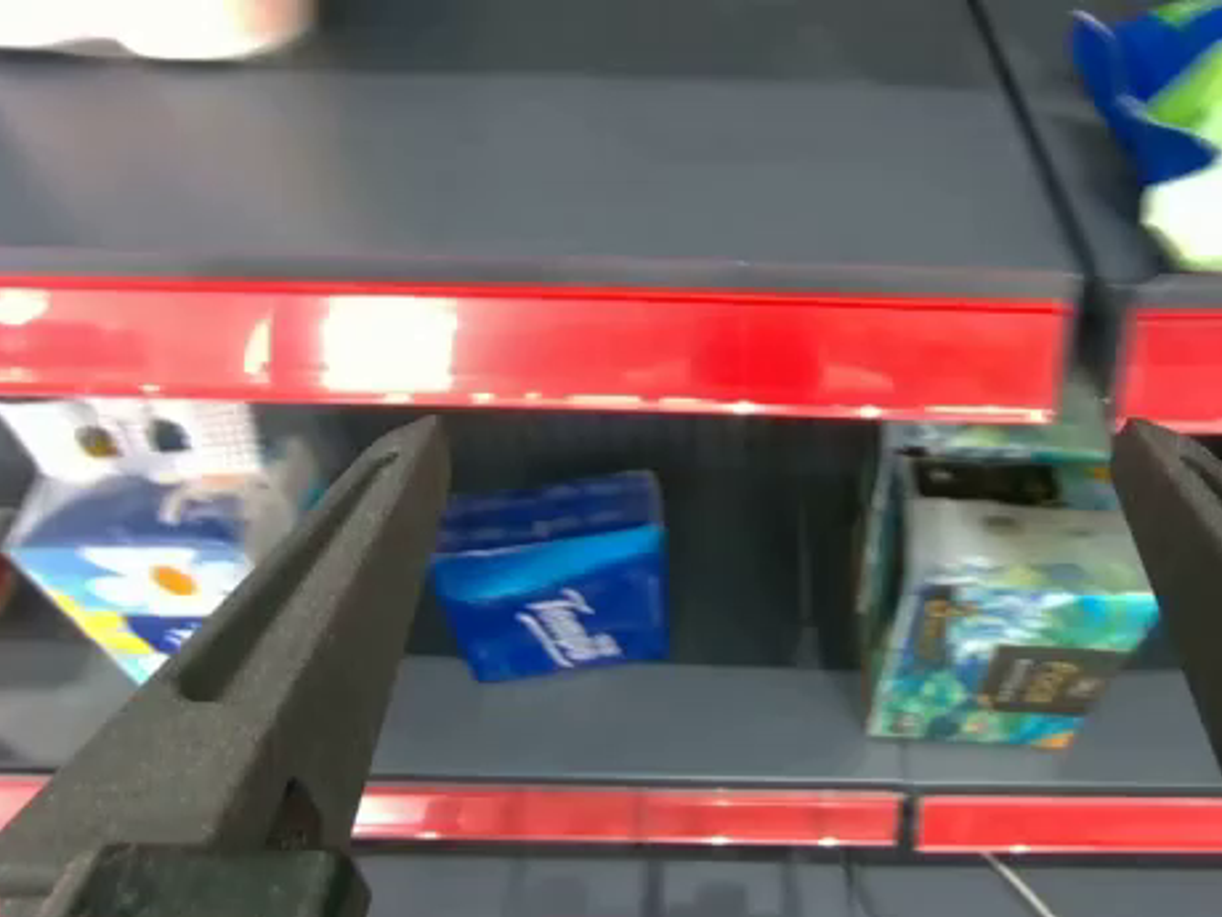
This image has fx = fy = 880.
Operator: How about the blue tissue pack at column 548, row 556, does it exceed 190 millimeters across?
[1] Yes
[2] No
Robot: 2
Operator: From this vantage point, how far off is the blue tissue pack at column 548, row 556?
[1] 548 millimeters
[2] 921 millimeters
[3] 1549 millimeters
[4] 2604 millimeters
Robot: 1
